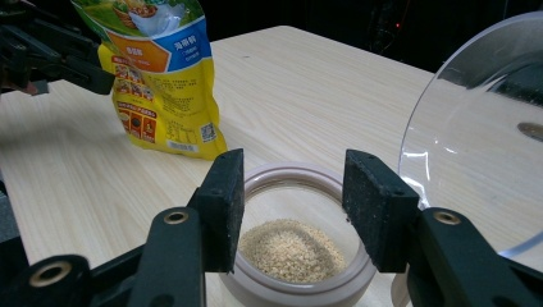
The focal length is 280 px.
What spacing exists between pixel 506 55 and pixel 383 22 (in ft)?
6.50

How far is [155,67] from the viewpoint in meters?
0.23

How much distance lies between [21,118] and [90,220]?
0.22 metres

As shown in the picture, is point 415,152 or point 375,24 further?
point 375,24

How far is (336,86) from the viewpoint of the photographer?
1.448 feet

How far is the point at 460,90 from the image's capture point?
0.12 meters

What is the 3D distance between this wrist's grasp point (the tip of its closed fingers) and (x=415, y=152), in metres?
0.06

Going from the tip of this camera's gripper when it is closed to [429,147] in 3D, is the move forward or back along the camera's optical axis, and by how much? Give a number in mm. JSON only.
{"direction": "forward", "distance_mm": 19}

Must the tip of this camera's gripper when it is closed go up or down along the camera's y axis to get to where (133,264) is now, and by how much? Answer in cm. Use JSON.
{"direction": "down", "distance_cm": 2.0}

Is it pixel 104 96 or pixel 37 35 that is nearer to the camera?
pixel 37 35

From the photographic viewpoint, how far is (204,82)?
0.24 m

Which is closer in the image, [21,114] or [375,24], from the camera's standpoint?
[21,114]

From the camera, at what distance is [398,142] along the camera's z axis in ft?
1.09

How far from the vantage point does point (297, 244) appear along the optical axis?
6.13 inches

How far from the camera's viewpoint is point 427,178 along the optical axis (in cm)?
13.1

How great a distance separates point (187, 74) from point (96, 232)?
14.9cm

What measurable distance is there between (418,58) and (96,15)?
1874mm

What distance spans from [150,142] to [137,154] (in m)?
0.02

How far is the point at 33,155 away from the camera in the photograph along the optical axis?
29.5cm

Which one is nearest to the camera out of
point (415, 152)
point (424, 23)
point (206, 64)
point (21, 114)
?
point (415, 152)

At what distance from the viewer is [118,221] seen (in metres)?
0.23

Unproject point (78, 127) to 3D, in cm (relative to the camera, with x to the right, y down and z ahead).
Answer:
(-23.3, -3.2, 33.6)

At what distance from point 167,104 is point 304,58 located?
34.1cm

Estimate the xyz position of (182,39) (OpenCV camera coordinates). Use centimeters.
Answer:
(-6.8, -8.8, 21.3)

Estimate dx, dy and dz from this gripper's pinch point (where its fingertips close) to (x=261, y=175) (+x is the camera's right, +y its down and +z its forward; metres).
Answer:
(-0.014, 0.006, 0.039)

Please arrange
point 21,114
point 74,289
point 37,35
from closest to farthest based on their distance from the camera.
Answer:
point 74,289
point 37,35
point 21,114

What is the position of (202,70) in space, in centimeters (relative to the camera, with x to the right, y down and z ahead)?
(-5.6, -6.8, 23.0)
